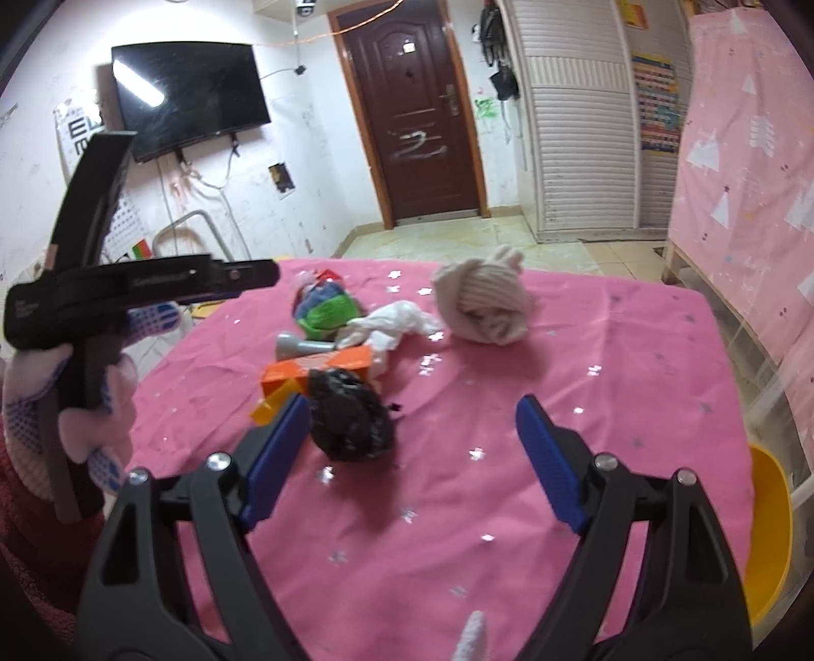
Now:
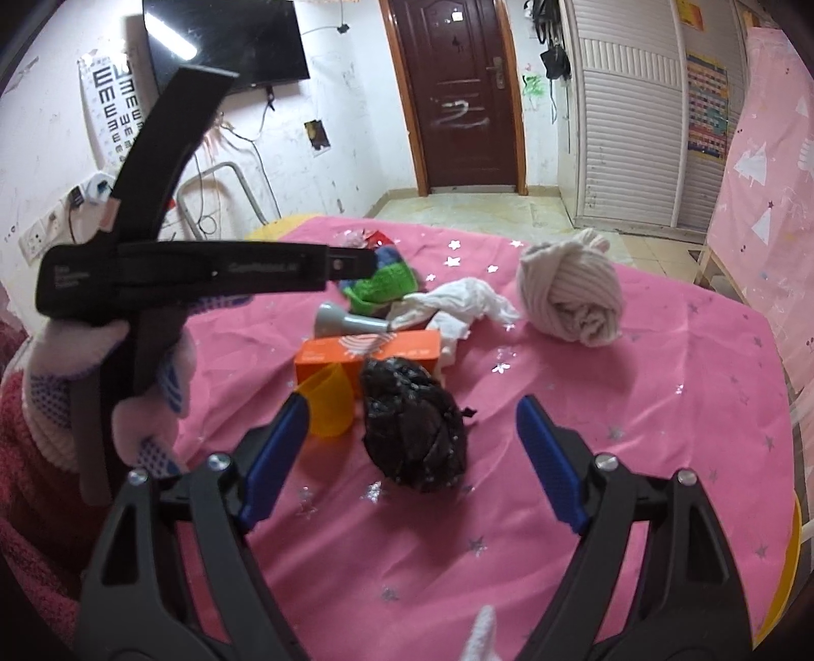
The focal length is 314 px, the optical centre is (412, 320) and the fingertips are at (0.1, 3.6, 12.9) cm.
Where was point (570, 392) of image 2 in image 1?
[487, 385]
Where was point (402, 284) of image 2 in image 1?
[345, 312]
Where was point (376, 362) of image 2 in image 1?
[317, 371]
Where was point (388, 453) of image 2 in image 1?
[325, 436]
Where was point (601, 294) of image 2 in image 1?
[502, 298]
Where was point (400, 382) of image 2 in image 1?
[331, 382]
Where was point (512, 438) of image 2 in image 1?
[434, 426]
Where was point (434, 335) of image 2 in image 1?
[367, 349]
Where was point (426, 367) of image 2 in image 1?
[357, 373]
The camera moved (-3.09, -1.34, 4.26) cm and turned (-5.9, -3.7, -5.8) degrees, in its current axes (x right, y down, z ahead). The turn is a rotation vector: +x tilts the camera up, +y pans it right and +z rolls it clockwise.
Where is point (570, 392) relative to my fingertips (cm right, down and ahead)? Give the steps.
Same point in image 1: (487, 385)
Lens distortion: too large to triangulate
Depth: about 15.9 cm
Right of the camera: about 9.0 cm
Down from the camera: about 4.1 cm
Offset = (right, down, depth) - fingertips = (9.0, 4.1, 15.9) - (0.1, 3.6, 12.9) = (8.9, 0.5, 3.0) cm
If I closed now, would that point be between the fingertips? no
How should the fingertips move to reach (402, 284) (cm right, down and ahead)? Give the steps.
Same point in image 1: (345, 312)
Lens distortion: small
With the camera's turn undone = (345, 312) rotated by (5.9, 3.7, 5.8) degrees = (368, 274)
Parallax in x = 368 - 402 = -34 px
Pixels from centre = 368 - 412 = -44 px
Depth = (focal length * move right - pixels from centre * move ahead) / parallax = (314 * (-3.09) - (-44) * 4.26) / (-34) = (-970.26 - (-187.44)) / (-34) = -782.82 / (-34) = 23.0 cm
Right of the camera = (x - centre x) * depth / focal length = (402 - 412) * 23.0 / 314 = -0.7 cm
Down from the camera = (y - centre y) * depth / focal length = (284 - 320) * 23.0 / 314 = -2.6 cm
Offset = (right, down, depth) - fingertips = (-0.7, -2.6, 23.0) - (0.1, 3.6, 12.9) = (-0.8, -6.2, 10.1) cm
If I closed now, would that point be between the fingertips? no
